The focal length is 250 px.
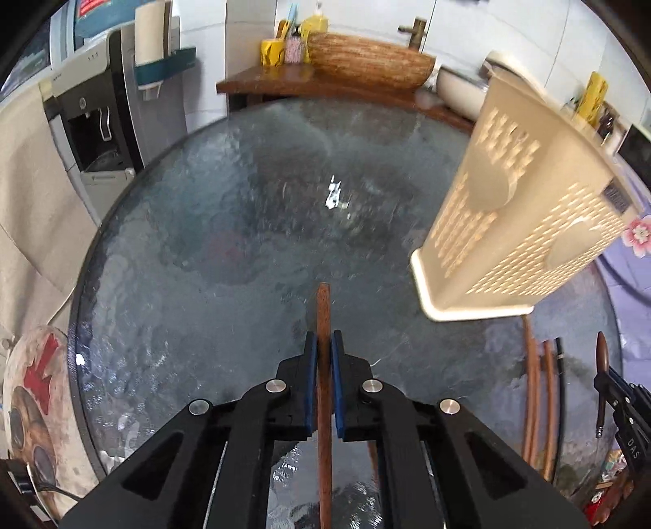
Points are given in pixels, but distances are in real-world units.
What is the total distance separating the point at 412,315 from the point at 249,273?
0.118 meters

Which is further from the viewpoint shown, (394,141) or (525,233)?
(394,141)

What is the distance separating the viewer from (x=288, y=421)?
60 mm

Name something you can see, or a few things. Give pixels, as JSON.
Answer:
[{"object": "water dispenser", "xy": [94, 121]}, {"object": "round glass table", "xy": [243, 243]}, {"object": "thin brown wooden chopstick", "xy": [324, 309]}]

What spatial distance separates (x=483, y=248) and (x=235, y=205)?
19.5 centimetres

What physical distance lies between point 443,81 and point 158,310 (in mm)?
789

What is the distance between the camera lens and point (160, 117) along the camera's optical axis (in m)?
0.495

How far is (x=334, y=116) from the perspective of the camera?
35.1cm

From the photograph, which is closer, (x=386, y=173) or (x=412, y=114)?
(x=386, y=173)

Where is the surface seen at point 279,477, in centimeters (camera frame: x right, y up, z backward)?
(-2.5, -11.1, -10.1)

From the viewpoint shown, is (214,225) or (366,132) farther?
(366,132)

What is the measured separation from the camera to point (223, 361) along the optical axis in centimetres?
13.4

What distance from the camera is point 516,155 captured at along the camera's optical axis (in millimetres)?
76

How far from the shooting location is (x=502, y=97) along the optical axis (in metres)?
0.074

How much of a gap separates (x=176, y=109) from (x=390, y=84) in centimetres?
63.9

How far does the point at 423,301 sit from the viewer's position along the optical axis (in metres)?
0.171

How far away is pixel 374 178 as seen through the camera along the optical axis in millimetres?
255

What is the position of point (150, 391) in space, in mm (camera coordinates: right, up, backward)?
(-108, -73, -114)
